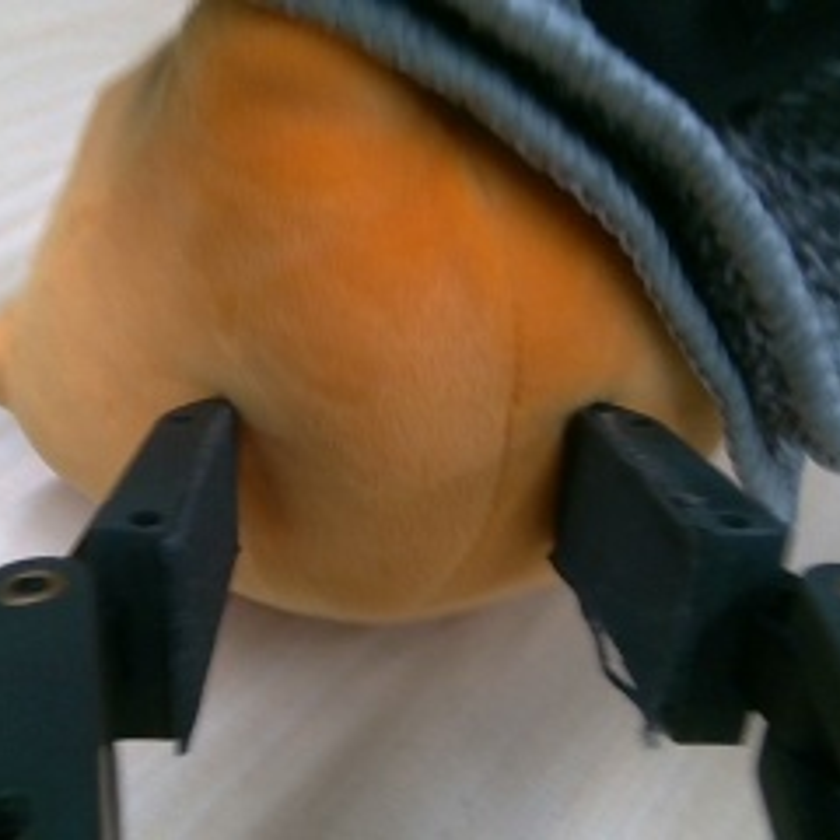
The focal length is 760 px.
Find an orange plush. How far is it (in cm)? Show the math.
Location: (313, 260)
Edges: (74, 173), (555, 486)
Span in pixels = √((555 − 74)² + (486 − 173)²) = 574 px
True span ≈ 8.2 cm
Depth = focal length × true span / span in pixels = 760 × 8.2 / 574 = 10.9 cm
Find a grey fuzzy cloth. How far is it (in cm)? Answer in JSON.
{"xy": [834, 218], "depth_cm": 9.4}
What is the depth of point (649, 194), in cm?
9.9
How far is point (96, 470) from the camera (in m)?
0.129
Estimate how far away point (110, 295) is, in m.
0.105
